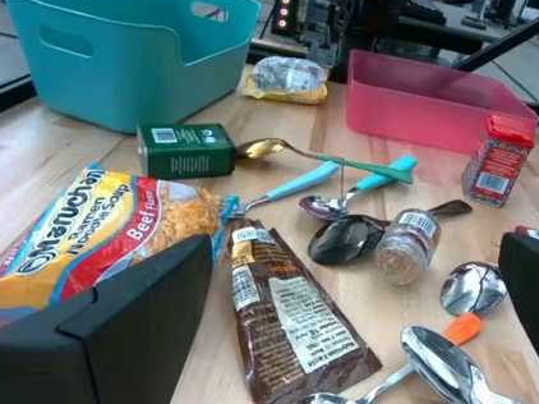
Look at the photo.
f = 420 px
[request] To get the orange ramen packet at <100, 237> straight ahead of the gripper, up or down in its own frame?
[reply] Down.
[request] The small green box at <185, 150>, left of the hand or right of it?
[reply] Left.
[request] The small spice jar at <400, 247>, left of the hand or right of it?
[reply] Right.
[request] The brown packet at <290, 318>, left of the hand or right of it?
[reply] Left.
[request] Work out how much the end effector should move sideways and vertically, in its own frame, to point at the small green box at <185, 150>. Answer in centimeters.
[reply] Left by 13 centimeters / down by 5 centimeters.
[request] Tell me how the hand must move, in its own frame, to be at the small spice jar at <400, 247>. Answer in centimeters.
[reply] Right by 5 centimeters / down by 10 centimeters / forward by 17 centimeters.
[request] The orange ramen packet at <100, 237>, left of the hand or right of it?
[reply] Left.
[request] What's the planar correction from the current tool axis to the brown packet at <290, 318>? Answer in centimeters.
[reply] Left by 3 centimeters / down by 11 centimeters.
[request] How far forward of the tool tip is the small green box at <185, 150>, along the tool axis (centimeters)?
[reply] 26 centimeters.
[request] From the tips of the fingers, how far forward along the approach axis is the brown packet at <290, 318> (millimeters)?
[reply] 115 millimeters.
